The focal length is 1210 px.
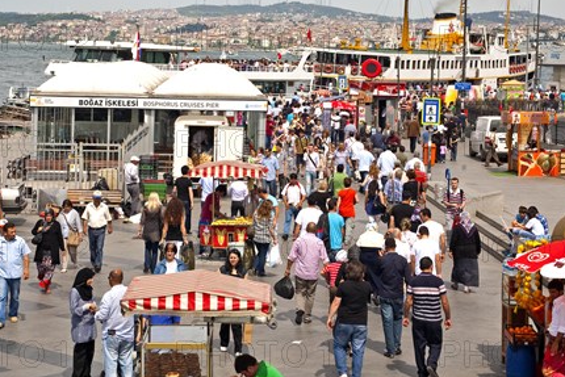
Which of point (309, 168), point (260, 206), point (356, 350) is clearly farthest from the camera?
point (309, 168)

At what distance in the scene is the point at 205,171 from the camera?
22.3 meters

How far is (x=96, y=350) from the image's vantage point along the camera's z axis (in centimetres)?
1460

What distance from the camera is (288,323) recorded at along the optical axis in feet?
53.5

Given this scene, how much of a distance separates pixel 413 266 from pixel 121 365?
16.8 ft

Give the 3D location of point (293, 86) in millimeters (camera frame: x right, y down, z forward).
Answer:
(705, -6466, 76519)

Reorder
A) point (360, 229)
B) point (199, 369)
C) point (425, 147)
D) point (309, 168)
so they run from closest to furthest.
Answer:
1. point (199, 369)
2. point (360, 229)
3. point (309, 168)
4. point (425, 147)

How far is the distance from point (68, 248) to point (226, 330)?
671 centimetres

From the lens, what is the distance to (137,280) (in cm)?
1140

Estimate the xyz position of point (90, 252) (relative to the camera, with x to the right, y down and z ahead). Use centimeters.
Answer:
(-338, 113, 2139)

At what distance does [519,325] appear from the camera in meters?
13.4

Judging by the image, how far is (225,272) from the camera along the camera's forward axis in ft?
49.1

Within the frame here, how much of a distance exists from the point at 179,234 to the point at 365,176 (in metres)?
9.77

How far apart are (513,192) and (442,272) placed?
1144 centimetres

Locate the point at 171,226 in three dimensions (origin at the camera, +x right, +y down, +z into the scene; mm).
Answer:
(-1822, 625, 19964)

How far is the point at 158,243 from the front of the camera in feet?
65.2

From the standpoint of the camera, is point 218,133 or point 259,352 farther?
point 218,133

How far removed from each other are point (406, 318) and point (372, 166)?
409 inches

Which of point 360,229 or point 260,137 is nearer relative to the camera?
point 360,229

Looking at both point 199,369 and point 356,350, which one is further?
point 356,350

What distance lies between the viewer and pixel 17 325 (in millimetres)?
16190

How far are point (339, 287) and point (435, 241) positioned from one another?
420cm

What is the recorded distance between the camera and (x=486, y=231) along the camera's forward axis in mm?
23625
